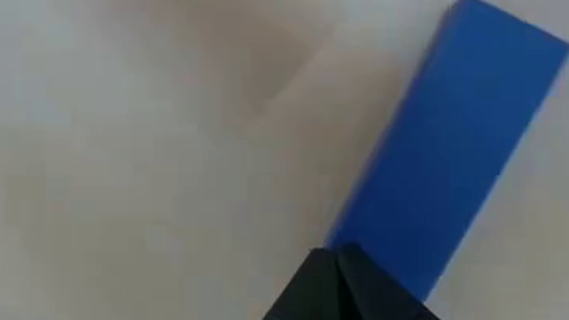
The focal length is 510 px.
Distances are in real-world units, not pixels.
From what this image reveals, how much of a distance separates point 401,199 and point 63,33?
0.254 ft

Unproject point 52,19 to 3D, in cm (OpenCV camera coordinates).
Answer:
(-4.8, -2.9, 10.8)

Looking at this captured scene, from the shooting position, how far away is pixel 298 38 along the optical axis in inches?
4.09

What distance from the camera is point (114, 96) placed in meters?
0.11

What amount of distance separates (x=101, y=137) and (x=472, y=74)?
0.08 metres

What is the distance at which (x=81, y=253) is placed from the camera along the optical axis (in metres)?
0.12

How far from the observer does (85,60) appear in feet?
0.36

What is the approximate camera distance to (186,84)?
10.7 centimetres

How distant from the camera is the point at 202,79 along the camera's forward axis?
10.7cm

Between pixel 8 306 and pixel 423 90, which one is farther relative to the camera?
pixel 8 306

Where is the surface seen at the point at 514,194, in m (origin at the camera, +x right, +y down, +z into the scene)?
(0.047, 0.007, 0.105)

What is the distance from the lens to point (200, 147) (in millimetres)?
109

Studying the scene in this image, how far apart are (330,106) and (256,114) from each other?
1.5 cm

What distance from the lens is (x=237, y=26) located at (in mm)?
105

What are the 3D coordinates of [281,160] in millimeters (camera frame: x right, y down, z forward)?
(-1, 0, 108)

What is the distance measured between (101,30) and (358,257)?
7.0 centimetres

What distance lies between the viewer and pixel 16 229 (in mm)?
117

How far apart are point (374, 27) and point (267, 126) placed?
29 mm
